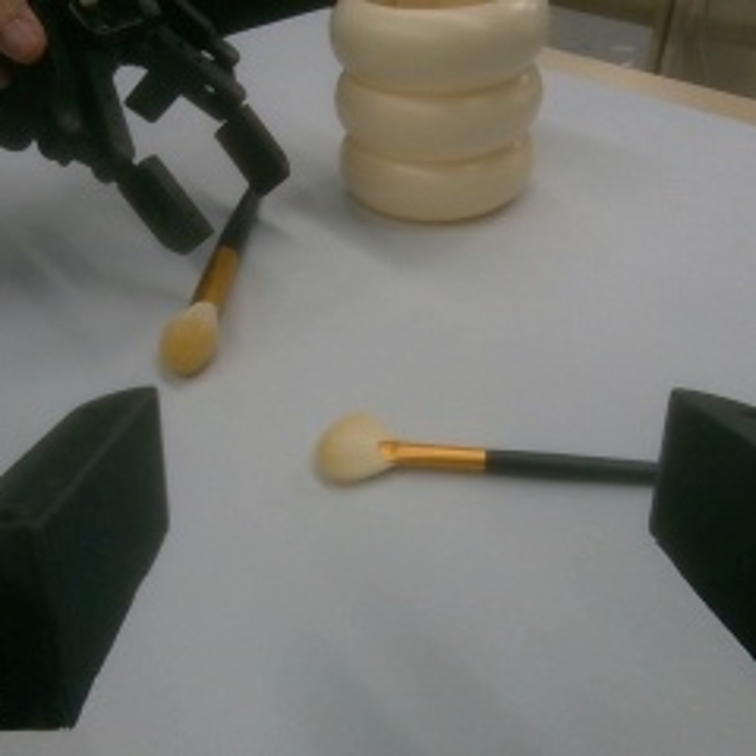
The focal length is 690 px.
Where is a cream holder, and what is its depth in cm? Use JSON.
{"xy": [436, 55], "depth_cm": 29.0}
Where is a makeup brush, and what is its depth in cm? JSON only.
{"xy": [357, 452], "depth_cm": 22.9}
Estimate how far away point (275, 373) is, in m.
0.274
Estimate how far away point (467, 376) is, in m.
0.266
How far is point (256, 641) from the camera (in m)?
0.191
